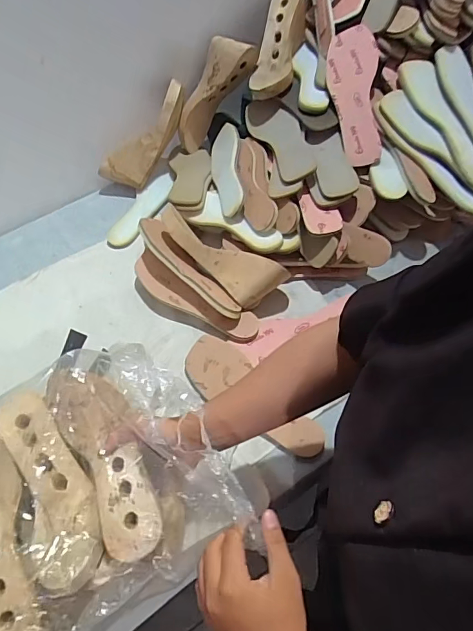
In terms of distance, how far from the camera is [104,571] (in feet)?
1.416

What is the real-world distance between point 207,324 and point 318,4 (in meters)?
0.586

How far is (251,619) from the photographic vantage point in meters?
0.350

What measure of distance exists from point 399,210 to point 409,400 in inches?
21.56

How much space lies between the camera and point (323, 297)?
28.91 inches

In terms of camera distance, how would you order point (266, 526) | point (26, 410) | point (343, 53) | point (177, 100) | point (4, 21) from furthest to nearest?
point (177, 100), point (343, 53), point (4, 21), point (26, 410), point (266, 526)

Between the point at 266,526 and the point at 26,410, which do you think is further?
the point at 26,410

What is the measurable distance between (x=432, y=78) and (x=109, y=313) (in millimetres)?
648

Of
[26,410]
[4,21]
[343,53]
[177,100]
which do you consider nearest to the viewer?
[26,410]

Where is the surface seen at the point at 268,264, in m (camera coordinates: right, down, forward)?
(0.048, -0.077, 0.673)

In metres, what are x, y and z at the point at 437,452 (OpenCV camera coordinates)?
(0.114, 0.077, 0.254)

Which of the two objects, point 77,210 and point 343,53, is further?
point 77,210

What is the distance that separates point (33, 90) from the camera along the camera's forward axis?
743 mm

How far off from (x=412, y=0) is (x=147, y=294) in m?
0.603

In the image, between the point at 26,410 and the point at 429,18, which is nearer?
the point at 26,410

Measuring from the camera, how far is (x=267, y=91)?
75.7 centimetres

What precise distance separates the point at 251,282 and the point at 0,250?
490 mm

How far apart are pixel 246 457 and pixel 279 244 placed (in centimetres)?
32.6

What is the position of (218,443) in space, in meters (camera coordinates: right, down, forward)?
(-0.019, 0.139, 0.486)

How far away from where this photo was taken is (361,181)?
0.731 metres

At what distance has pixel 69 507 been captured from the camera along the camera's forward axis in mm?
496

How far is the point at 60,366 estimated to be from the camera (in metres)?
0.542

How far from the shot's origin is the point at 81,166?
0.891 metres
